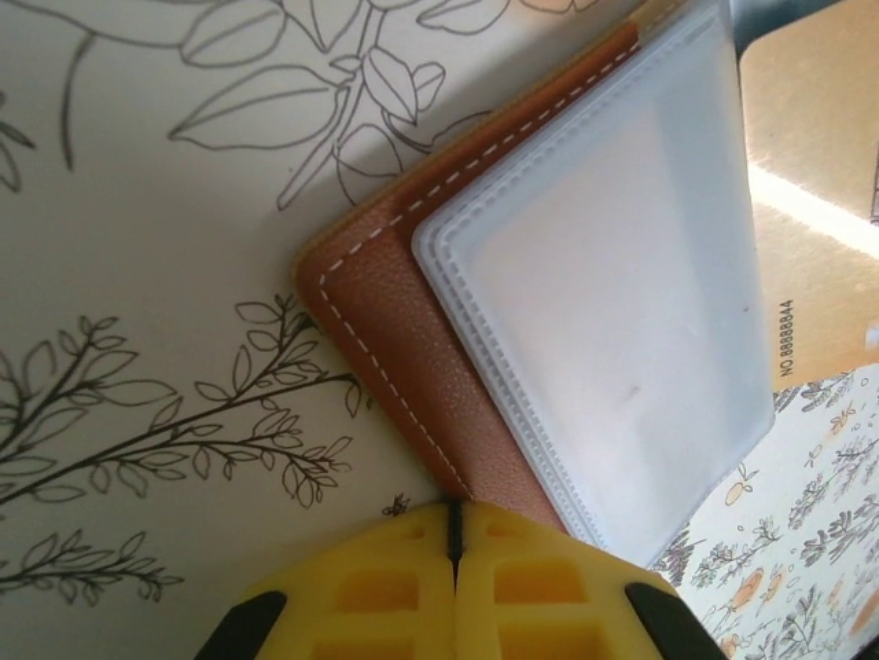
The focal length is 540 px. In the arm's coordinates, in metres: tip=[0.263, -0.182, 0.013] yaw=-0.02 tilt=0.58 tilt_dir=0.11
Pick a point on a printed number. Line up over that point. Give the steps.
Printed number: pixel (787, 340)
Spot straight below the gripper: (449, 521)
Gap right in the image ≈ 0.087 m
Gap up in the image ≈ 0.018 m
Image right, in the arm's axes = (cos(yaw), sin(yaw)) = (cos(-0.02), sin(-0.02)) = (1.000, -0.020)
Image up, in the arm's axes = (-sin(yaw), cos(yaw)) = (0.020, 1.000)
Move = gap right × image right + gap up × image up = 0.087 × (1.000, -0.020) + 0.018 × (0.020, 1.000) = (0.087, 0.016) m
New position = tip + move = (0.263, -0.182) + (0.087, 0.016) = (0.350, -0.166) m
Length of the move = √(0.087² + 0.016²) = 0.088 m
Lined up to begin with (within 0.02 m)? 0.088 ≥ 0.02, so no
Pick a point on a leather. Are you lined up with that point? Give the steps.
Leather: pixel (474, 447)
Spot straight below the gripper: (449, 521)
Gap right in the image ≈ 0.001 m
Gap up in the image ≈ 0.018 m
Image right, in the arm's axes = (cos(yaw), sin(yaw)) = (cos(-0.02), sin(-0.02)) = (1.000, -0.020)
Image up, in the arm's axes = (-sin(yaw), cos(yaw)) = (0.020, 1.000)
Move = gap right × image right + gap up × image up = 0.001 × (1.000, -0.020) + 0.018 × (0.020, 1.000) = (0.001, 0.018) m
New position = tip + move = (0.263, -0.182) + (0.001, 0.018) = (0.264, -0.164) m
Length of the move = √(0.001² + 0.018²) = 0.018 m
Lined up (within 0.02 m)? 0.018 < 0.02, so yes
